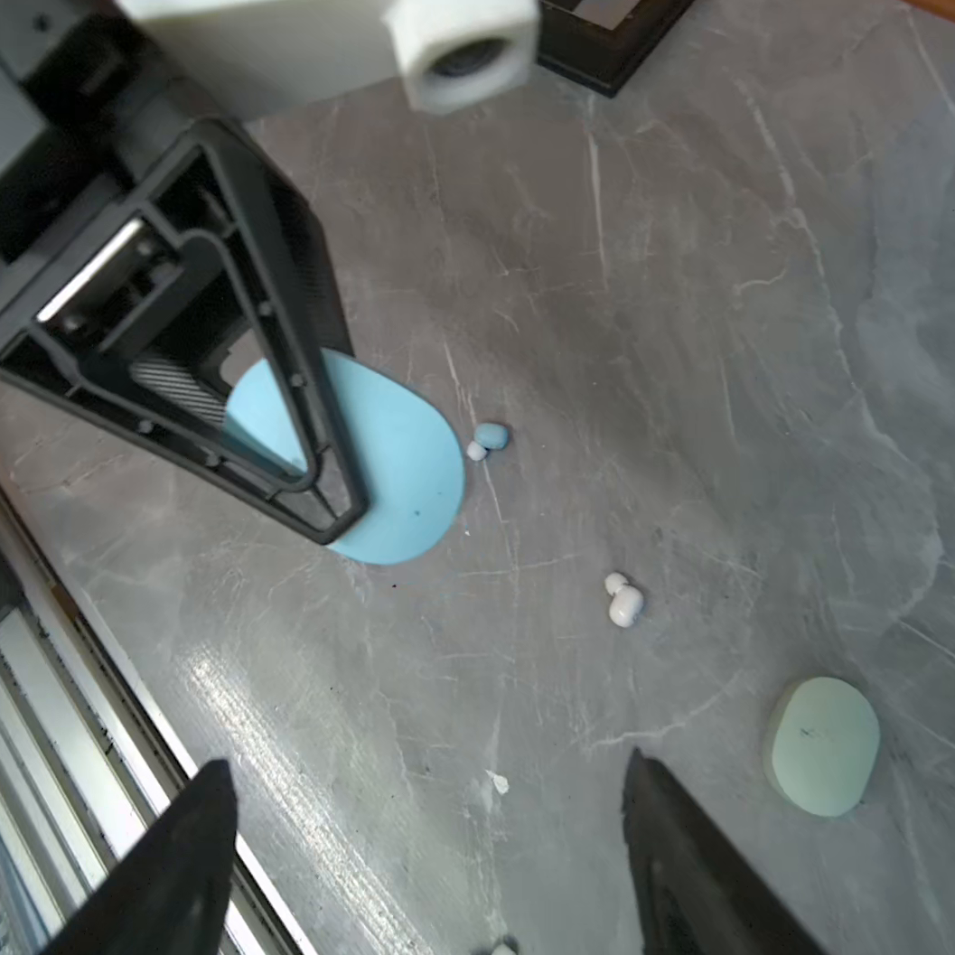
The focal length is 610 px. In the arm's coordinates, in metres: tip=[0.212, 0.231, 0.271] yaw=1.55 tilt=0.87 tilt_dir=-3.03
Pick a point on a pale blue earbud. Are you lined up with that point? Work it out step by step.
Pale blue earbud: at (489, 436)
Spot straight below the gripper: (512, 740)
Error right in the image ~ -0.006 m
Error up in the image ~ 0.162 m
Image right, in the arm's axes = (cos(yaw), sin(yaw)) = (cos(1.55), sin(1.55)) = (0.021, 1.000)
Image up, in the arm's axes = (-sin(yaw), cos(yaw)) = (-1.000, 0.021)
Move = error right * image right + error up * image up = -0.006 * (0.021, 1.000) + 0.162 * (-1.000, 0.021) = (-0.162, -0.003) m
Goal = tip + move = (0.212, 0.231) + (-0.162, -0.003) = (0.050, 0.228) m
Distance to move = sqrt((-0.162)**2 + (-0.003)**2) = 0.162 m
Lined up (within 0.02 m)? 0.162 >= 0.02, so no
